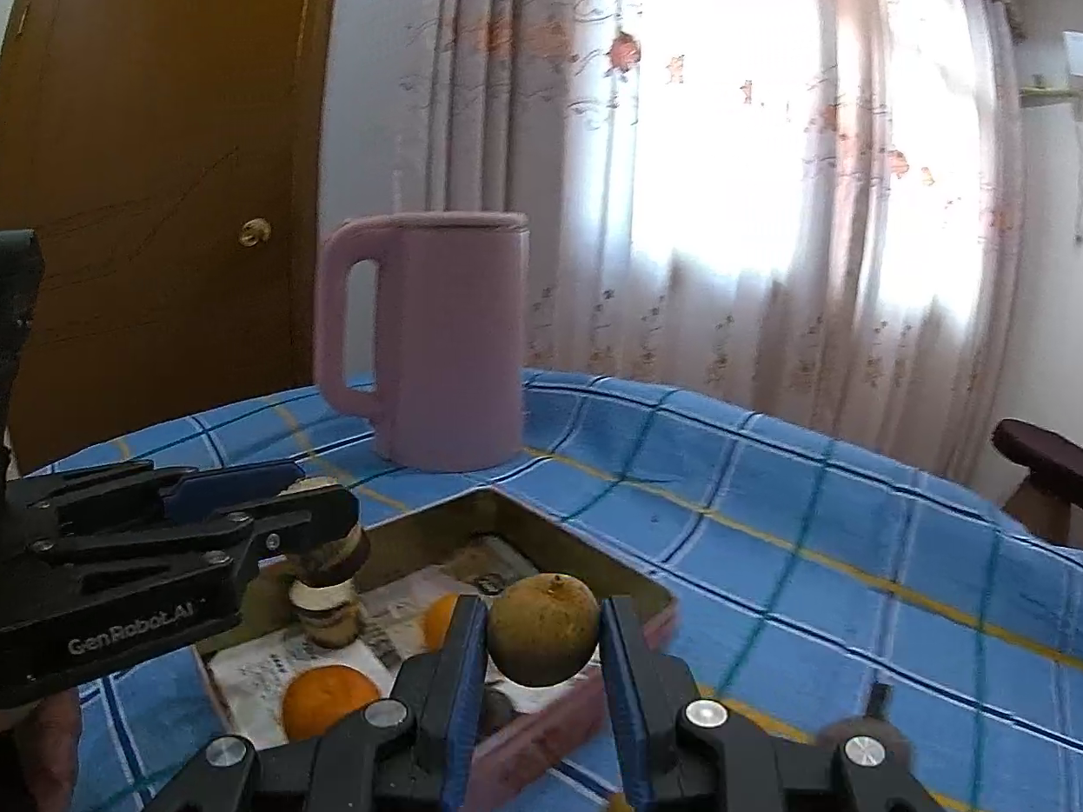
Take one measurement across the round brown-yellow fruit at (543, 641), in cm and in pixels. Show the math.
True size ≈ 2.5 cm
Opposite edges: (543, 574), (543, 686)
Size in pixels = 686 − 574 = 112 px
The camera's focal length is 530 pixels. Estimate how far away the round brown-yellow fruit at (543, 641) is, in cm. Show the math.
Depth = focal length × true size / size in pixels = 530 × 2.5 / 112 = 11.8 cm
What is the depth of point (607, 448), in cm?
46.7
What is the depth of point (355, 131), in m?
0.830
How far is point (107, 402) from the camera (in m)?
0.803
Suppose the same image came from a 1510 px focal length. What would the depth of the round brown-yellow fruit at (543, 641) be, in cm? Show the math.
Depth = focal length × true size / size in pixels = 1510 × 2.5 / 112 = 33.7 cm
